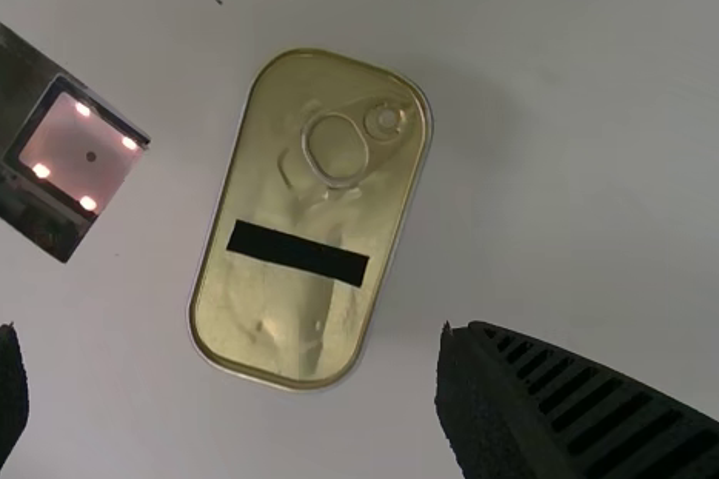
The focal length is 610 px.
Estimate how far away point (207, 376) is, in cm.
23.9
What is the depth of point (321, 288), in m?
0.185
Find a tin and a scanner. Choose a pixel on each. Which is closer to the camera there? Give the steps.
Tin: at (313, 219), depth ≈ 18.3 cm
Scanner: at (74, 150), depth ≈ 22.7 cm
Compare the depths: 18.3 < 22.7
Answer: tin
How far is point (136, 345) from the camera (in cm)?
23.7
